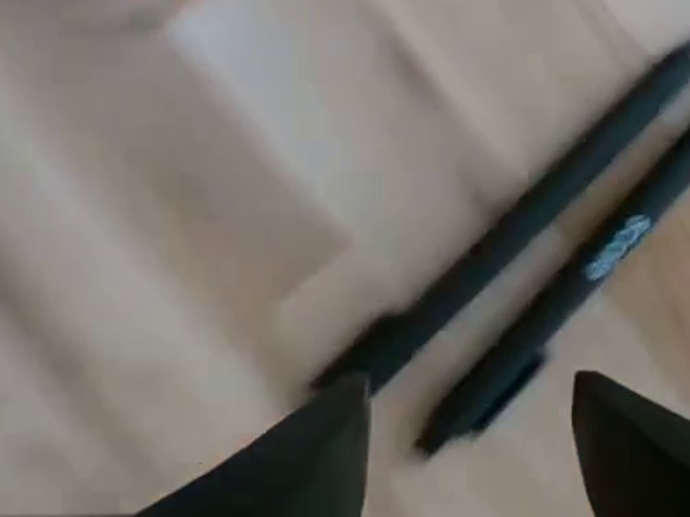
(1) Should you shift left or right to be lined up with the black pen at column 510, row 361?
Solution: right
(2) what is distance of the black pen at column 510, row 361 to the camera
Solution: 15.2 centimeters
